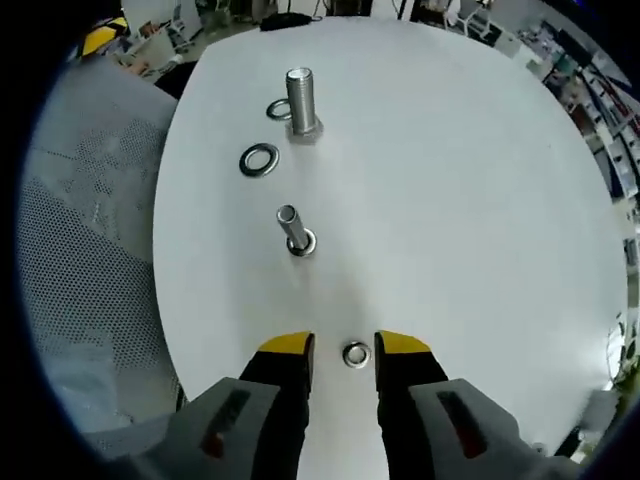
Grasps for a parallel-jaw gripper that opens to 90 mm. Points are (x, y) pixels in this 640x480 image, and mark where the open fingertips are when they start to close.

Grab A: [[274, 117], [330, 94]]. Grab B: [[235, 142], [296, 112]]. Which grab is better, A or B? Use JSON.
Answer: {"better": "A", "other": "finger_hits_object"}

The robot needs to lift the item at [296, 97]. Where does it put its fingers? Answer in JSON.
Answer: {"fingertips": [[265, 117], [338, 95]]}

